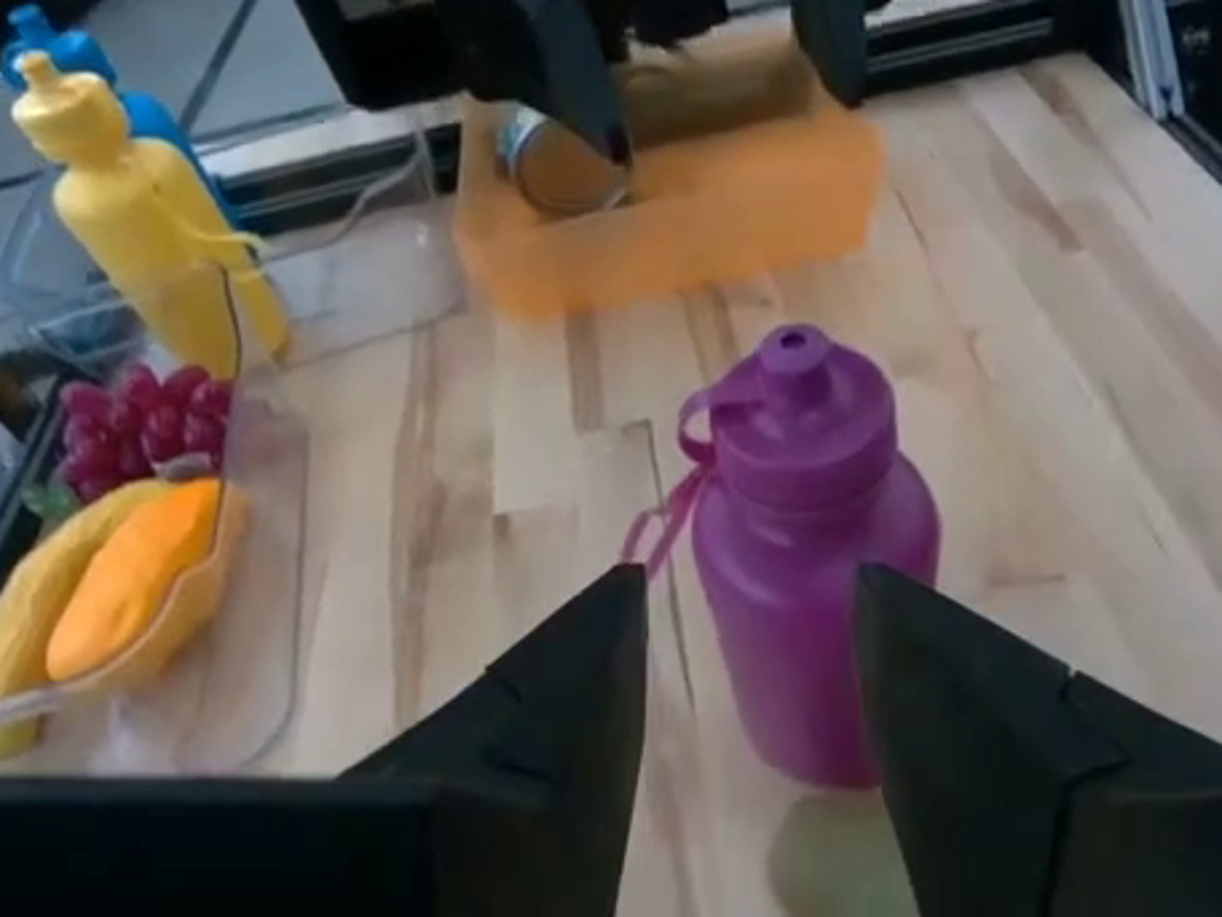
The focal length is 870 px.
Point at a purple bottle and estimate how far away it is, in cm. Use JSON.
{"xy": [813, 505], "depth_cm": 20.9}
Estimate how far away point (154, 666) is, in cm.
39.4
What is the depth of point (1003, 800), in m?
0.068
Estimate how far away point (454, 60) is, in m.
0.240
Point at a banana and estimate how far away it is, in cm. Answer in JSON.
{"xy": [9, 666], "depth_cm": 38.4}
